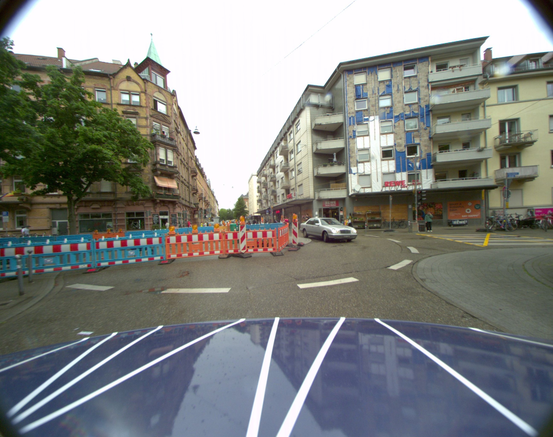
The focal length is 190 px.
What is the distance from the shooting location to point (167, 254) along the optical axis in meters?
10.1

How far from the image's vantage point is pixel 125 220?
22422 mm

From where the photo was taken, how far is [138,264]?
277 inches

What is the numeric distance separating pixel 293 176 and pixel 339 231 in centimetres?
1854

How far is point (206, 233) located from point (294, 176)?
1391 cm

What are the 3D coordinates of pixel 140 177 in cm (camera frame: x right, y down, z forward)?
(-1611, -509, 2278)

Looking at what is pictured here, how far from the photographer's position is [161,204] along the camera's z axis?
24.1m

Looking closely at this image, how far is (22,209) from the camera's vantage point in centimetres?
2033

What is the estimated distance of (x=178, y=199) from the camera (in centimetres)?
2516

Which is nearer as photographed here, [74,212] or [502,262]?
[502,262]

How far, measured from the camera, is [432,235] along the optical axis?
548 inches

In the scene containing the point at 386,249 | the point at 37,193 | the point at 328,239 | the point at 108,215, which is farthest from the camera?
the point at 108,215

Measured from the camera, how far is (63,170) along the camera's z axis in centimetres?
1494

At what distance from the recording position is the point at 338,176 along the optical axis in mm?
22496

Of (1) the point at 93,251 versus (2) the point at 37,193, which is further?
(2) the point at 37,193

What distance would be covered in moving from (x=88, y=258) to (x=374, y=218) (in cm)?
2255

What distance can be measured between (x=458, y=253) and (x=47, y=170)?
26.4m

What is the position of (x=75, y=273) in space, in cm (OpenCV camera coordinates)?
(-666, 173, 640)

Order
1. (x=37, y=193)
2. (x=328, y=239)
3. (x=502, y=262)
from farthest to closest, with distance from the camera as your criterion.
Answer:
(x=37, y=193) → (x=328, y=239) → (x=502, y=262)

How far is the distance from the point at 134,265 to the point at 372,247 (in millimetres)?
10410

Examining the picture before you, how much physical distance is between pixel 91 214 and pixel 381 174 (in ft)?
105

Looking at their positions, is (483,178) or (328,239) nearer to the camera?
(328,239)

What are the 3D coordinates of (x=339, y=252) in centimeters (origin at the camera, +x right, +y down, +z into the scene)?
(278, 145, 873)
